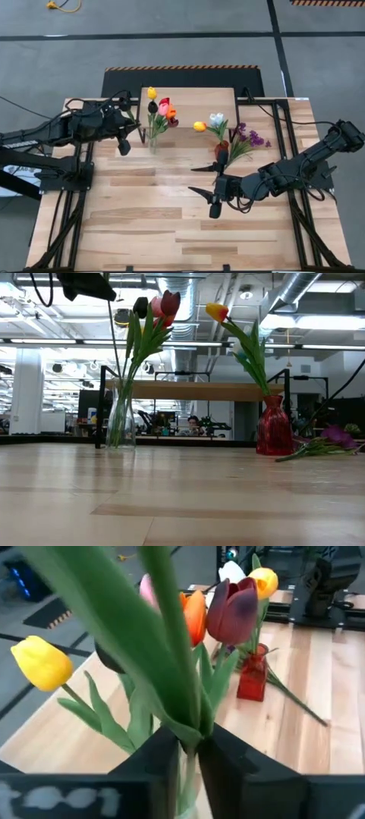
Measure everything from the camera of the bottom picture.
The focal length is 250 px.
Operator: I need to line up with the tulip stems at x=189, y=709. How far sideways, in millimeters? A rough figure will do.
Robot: Left: 2 mm.
